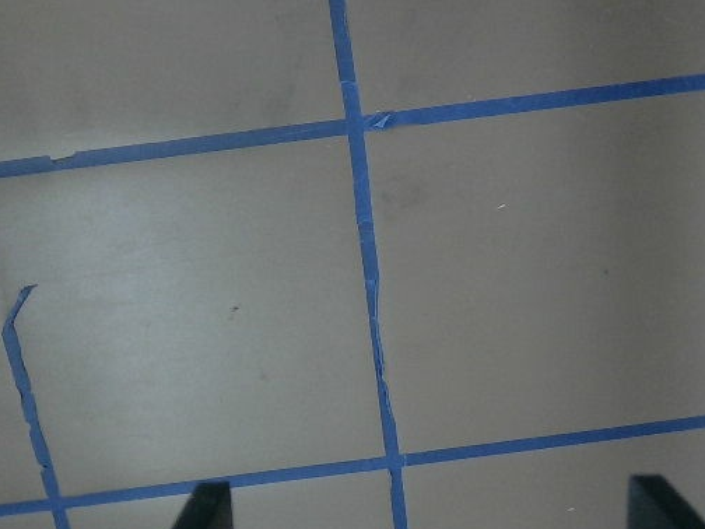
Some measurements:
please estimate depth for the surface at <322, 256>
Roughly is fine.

43 cm

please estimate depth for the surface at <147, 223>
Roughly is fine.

42 cm

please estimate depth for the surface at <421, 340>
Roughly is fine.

44 cm

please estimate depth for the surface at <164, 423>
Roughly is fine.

46 cm

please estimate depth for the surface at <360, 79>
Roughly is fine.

40 cm

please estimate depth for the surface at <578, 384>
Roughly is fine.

45 cm

